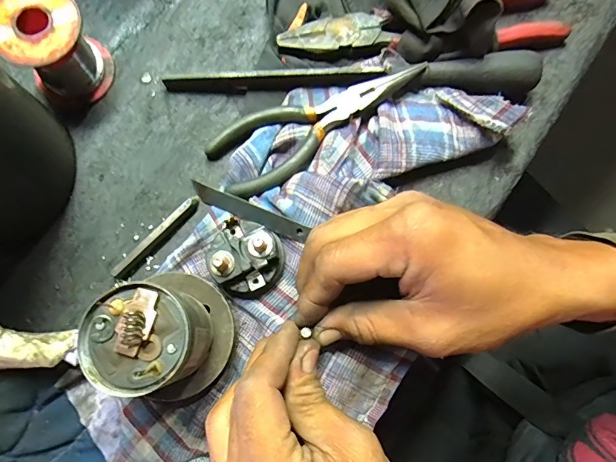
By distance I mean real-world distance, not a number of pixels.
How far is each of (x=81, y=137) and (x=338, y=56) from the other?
7.44 inches

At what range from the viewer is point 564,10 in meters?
0.306

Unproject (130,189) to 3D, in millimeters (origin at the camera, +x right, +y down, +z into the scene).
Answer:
(-121, -28, 270)

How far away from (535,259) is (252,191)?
165 mm

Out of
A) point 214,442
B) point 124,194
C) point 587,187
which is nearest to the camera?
point 214,442

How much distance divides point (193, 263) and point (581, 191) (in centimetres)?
153.0

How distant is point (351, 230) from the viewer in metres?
0.209

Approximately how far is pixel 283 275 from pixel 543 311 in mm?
143

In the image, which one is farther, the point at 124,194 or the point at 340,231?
the point at 124,194

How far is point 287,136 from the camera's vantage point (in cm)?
26.9

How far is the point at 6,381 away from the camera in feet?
0.740

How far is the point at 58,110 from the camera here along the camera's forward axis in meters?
0.275

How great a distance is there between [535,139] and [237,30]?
0.742 ft

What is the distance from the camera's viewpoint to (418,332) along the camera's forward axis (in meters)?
0.195

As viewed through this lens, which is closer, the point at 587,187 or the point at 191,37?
the point at 191,37

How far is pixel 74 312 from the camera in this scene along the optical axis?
0.837ft

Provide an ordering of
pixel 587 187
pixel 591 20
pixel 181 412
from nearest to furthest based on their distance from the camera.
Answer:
pixel 181 412, pixel 591 20, pixel 587 187

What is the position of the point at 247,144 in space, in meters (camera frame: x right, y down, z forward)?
(-0.041, -0.058, 0.269)

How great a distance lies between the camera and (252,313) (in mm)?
253

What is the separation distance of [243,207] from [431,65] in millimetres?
156

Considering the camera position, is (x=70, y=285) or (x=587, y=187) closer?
(x=70, y=285)

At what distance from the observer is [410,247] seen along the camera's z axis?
18.1 centimetres

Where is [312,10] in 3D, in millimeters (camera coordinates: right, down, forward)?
(3, -156, 285)
